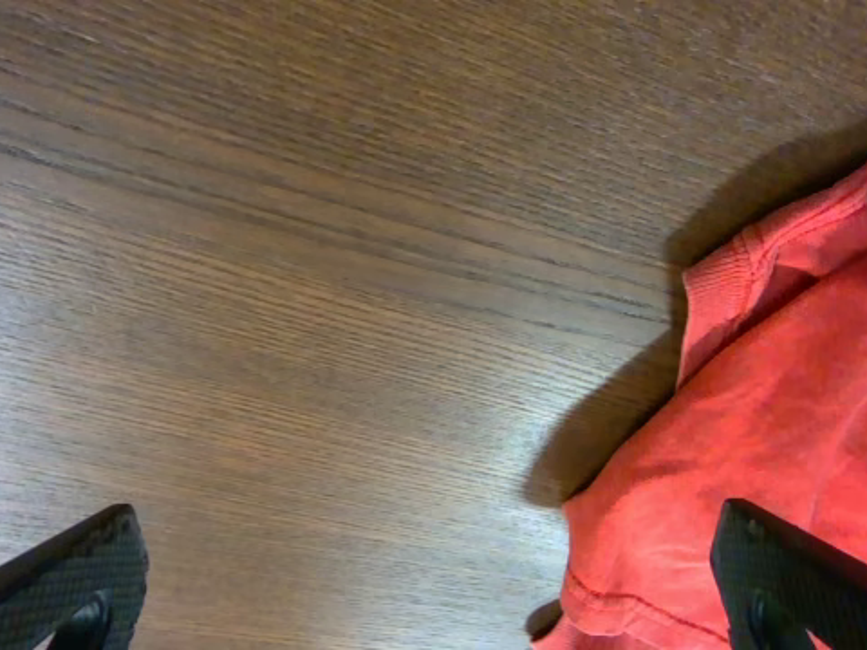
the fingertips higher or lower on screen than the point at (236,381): Lower.
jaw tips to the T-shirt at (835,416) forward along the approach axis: 7.7 cm.
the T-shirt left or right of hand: Right.
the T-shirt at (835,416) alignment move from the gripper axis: 12.4 cm to the right; 3.1 cm down.
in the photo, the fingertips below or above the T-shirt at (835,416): Below.
